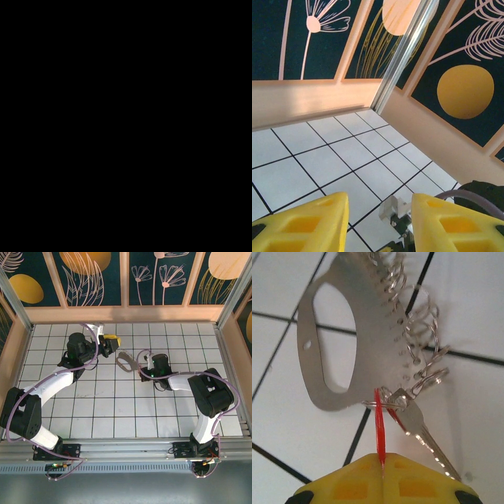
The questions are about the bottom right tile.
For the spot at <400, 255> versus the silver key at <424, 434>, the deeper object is the spot at <400, 255>.
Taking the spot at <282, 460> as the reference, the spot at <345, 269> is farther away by 3.8 centimetres.
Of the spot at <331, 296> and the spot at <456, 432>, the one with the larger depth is the spot at <331, 296>.
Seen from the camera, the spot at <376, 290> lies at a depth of 16.5 centimetres.
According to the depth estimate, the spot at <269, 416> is 16.6 centimetres from the camera.
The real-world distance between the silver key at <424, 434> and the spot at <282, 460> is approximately 9.5 centimetres.
